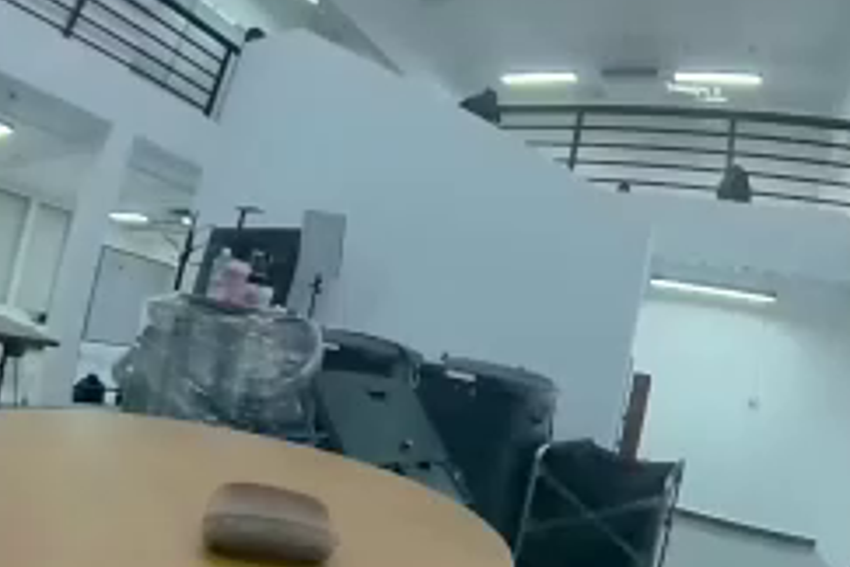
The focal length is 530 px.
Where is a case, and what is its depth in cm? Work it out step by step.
Location: (271, 530)
Endpoints: (205, 517), (334, 532)
Size in the image = √((334 − 205)² + (532 − 517)²) = 130 px
True size ≈ 15.3 cm
Distance from the camera = focal length × true size / size in the image = 530 × 15.3 / 130 = 62.4 cm
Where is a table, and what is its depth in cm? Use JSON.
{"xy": [19, 495], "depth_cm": 52.8}
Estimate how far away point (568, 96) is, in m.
6.979
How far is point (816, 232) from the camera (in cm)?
369.6
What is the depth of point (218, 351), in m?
1.756
